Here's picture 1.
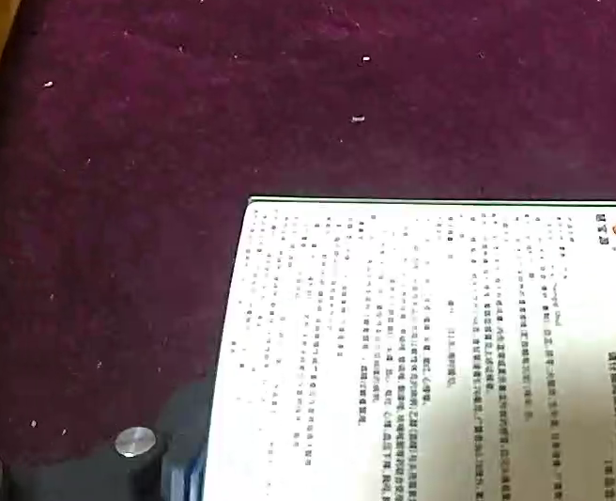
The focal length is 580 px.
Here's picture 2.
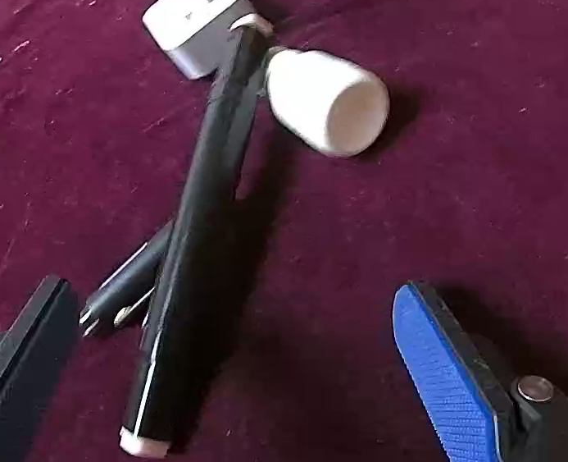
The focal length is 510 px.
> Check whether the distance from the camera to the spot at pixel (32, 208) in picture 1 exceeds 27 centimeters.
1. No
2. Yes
1
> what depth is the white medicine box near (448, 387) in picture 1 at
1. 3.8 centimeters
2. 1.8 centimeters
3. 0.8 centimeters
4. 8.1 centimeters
4
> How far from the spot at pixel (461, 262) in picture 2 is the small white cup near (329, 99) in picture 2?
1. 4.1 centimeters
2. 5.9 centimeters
2
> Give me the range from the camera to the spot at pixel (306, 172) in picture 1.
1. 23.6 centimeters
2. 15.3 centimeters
2
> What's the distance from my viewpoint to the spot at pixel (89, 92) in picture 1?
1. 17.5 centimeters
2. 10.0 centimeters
1
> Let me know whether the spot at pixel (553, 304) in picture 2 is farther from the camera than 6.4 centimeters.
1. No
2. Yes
2
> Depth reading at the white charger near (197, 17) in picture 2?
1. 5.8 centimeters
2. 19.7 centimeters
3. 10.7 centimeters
2
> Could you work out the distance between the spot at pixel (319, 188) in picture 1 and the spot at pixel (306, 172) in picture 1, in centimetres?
0.6 centimeters
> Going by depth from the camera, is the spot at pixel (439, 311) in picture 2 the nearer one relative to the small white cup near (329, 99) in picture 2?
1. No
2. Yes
2
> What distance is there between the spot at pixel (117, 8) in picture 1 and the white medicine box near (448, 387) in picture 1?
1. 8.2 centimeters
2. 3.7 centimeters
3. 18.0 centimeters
3
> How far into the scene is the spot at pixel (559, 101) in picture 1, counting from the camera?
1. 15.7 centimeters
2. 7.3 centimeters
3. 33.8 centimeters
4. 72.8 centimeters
1
